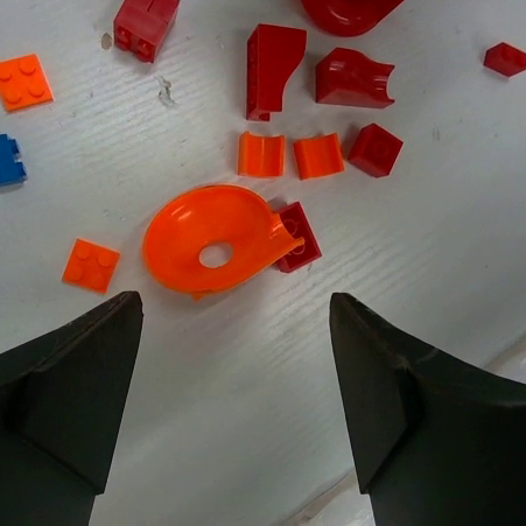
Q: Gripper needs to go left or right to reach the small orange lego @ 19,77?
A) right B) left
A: B)
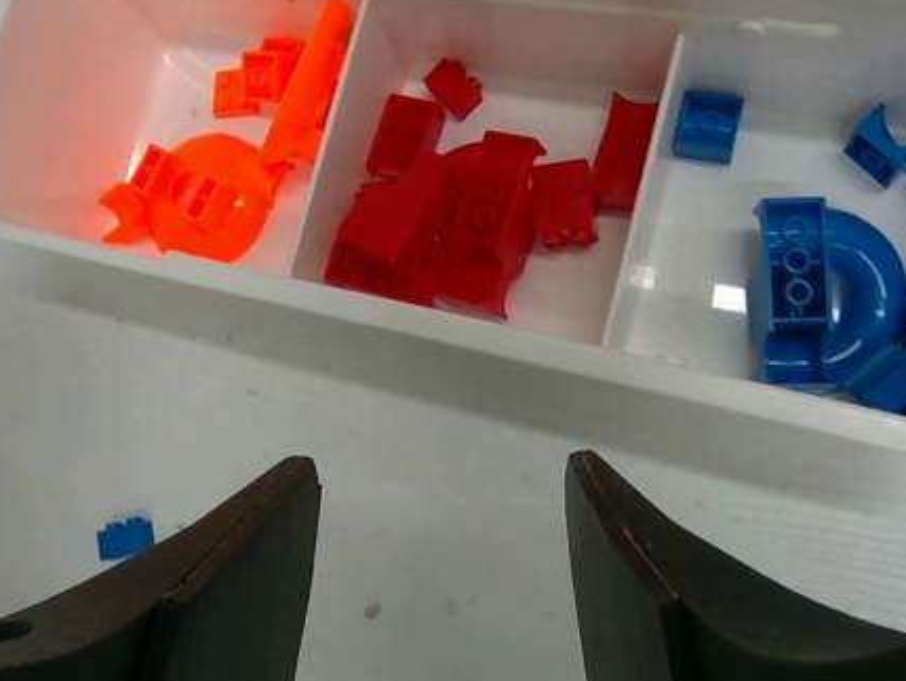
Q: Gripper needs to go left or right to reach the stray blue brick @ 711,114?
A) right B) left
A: A)
